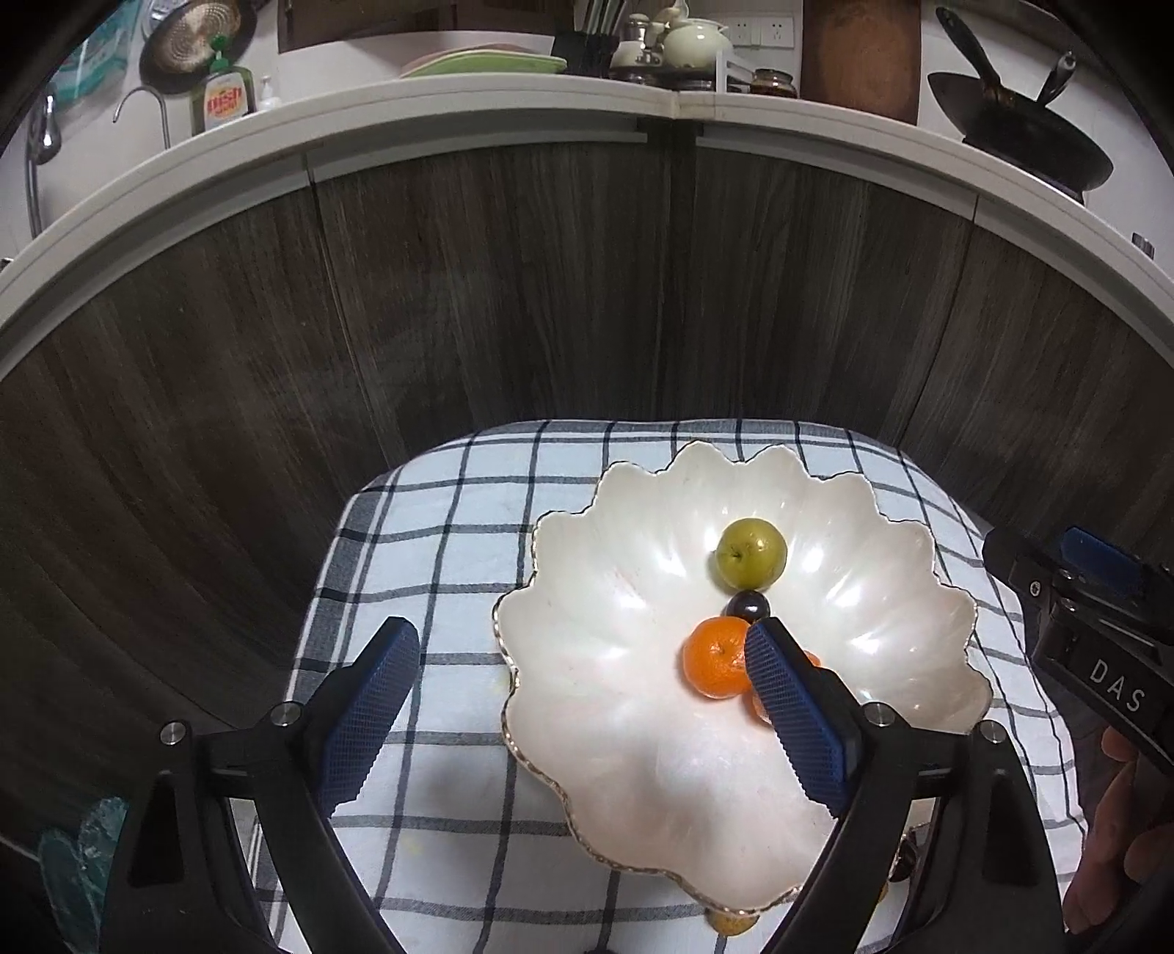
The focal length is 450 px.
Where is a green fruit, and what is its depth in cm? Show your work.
Position in the image: (750, 552)
Edge pixels: (749, 517), (749, 591)
Apparent size = 591 - 517 = 74 px
Physical size ≈ 4.7 cm
Depth = focal length × physical size / apparent size = 450 × 4.7 / 74 = 28.6 cm
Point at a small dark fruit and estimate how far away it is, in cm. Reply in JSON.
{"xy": [748, 605], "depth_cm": 25.3}
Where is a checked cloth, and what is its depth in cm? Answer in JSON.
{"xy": [440, 550], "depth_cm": 32.4}
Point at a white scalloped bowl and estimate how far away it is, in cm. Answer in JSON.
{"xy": [624, 770], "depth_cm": 20.6}
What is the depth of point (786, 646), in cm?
9.1
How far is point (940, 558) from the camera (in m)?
0.296
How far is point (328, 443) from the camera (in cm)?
38.5
